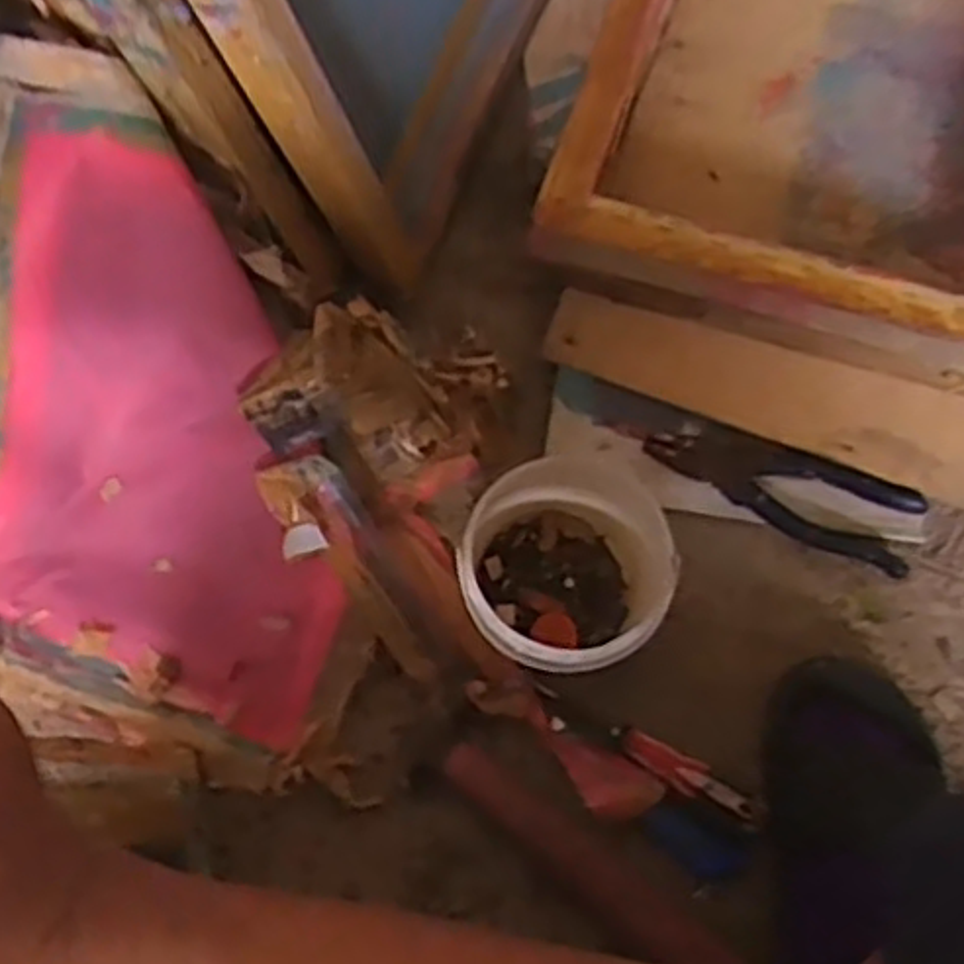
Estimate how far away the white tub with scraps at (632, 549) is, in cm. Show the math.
Edges: (455, 563), (679, 563)
Physical size across the line of sight ≈ 14.9 cm
Apparent size = 679 - 455 = 224 px
Focal length ≈ 1090 px
Distance from the camera = focal length * physical size / apparent size = 1090 * 14.9 / 224 = 72.5 cm
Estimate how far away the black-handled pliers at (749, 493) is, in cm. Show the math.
Edges: (654, 434), (906, 578)
Physical size across the line of sight ≈ 20.7 cm
Apparent size = sqrt((906 - 654)^2 + (578 - 434)^2) = 290 px
Distance from the camera = focal length * physical size / apparent size = 1090 * 20.7 / 290 = 77.8 cm
